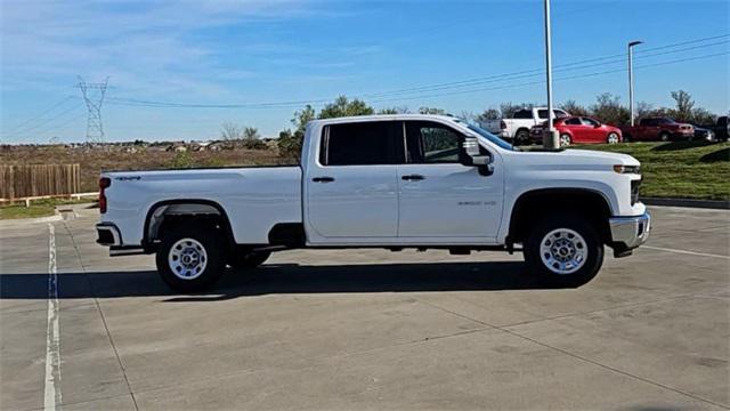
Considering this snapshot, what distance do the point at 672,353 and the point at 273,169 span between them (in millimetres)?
5081

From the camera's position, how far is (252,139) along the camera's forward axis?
239 ft

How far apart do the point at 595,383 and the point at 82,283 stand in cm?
803

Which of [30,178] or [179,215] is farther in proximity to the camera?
[30,178]

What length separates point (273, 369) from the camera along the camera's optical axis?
19.3 feet

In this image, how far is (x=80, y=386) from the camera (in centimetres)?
570

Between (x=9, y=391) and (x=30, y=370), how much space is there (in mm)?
543

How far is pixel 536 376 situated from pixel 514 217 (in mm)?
3431

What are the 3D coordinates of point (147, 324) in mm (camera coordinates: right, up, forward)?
(-2307, -1266, 7738)

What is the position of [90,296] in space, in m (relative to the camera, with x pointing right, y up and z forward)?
(-3.64, -1.20, 9.67)

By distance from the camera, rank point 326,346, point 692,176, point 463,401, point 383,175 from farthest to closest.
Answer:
point 692,176 → point 383,175 → point 326,346 → point 463,401

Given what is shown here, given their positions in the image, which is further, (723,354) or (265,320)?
(265,320)

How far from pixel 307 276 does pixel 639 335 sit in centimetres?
509

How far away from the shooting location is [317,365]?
19.4 feet

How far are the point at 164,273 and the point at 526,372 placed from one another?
17.6 feet

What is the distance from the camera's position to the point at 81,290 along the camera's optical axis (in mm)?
10148

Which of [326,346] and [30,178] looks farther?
[30,178]

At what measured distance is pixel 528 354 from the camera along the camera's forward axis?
5973 millimetres

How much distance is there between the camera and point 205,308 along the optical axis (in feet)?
27.6

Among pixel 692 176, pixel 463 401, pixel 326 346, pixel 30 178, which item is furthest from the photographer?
pixel 30 178

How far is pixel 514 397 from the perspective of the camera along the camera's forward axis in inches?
196

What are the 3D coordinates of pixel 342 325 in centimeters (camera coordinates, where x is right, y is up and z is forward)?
(-22, -119, 722)

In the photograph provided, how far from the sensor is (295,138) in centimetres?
3872
